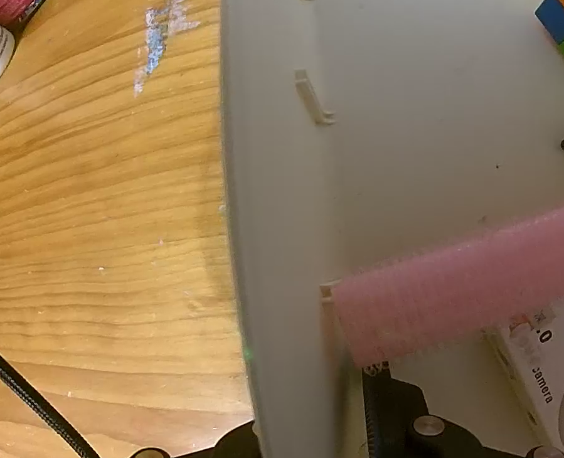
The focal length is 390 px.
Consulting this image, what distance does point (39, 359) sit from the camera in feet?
1.338

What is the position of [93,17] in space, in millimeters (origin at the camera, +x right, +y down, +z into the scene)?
(-286, -308, 455)

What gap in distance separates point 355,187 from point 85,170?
0.313m

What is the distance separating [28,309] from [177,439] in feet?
0.840

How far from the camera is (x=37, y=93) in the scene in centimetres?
45.9

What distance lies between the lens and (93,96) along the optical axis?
429 millimetres

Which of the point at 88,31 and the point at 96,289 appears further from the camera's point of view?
the point at 88,31

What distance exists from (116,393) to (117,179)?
237 millimetres

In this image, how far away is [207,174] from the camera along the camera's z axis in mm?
382

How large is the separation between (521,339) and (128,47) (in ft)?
1.734

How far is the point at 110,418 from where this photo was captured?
14.92 inches

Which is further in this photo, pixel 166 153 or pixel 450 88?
pixel 166 153

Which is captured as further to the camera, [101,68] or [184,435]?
[101,68]

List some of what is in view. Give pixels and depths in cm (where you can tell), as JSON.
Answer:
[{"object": "wooden table", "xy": [92, 210], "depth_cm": 40.8}, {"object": "pink hair roller", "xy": [476, 280]}, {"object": "white bin", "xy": [406, 54], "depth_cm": 34.4}]

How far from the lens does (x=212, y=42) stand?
40.3cm

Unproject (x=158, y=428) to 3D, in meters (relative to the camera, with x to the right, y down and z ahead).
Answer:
(-0.142, 0.211, 0.365)

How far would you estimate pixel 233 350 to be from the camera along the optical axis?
1.173 ft

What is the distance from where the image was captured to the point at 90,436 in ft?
1.255
